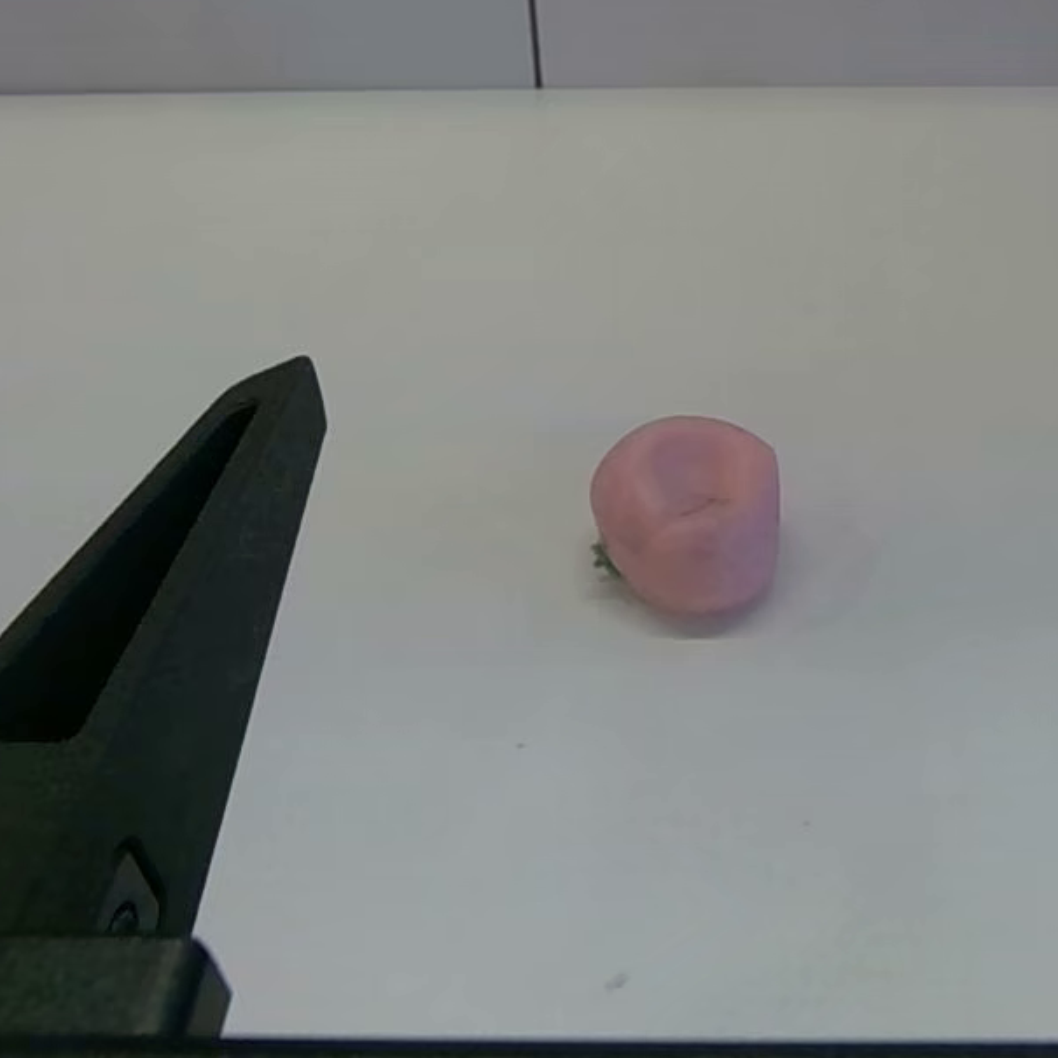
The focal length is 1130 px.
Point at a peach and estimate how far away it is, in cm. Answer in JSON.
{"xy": [688, 474], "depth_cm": 35.4}
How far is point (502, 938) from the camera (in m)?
0.289
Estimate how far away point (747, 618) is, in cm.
36.9
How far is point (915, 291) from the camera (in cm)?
51.7
